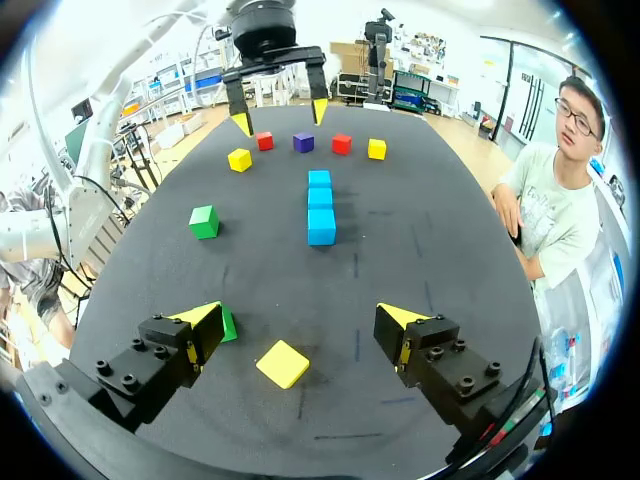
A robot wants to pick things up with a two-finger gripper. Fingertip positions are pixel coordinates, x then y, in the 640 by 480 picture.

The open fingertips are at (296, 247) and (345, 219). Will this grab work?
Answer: Yes

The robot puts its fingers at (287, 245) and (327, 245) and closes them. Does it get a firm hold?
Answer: No

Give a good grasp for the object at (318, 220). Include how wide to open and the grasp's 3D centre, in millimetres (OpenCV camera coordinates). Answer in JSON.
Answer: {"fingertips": [[300, 231], [342, 231]], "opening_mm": 50, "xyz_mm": [18, -2, 252]}

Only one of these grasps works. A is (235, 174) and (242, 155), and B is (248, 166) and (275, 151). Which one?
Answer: A

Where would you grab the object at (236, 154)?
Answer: [[226, 166], [256, 160]]

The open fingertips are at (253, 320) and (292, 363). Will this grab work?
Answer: No

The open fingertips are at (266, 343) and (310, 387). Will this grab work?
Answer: Yes

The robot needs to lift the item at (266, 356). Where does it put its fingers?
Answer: [[263, 347], [311, 384]]

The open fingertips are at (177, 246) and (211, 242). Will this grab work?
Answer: No

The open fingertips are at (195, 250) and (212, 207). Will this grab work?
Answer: Yes

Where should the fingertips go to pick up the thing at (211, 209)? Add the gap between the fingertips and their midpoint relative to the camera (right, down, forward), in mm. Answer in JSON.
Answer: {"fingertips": [[180, 239], [233, 229]], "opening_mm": 78, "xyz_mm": [-131, 2, 254]}

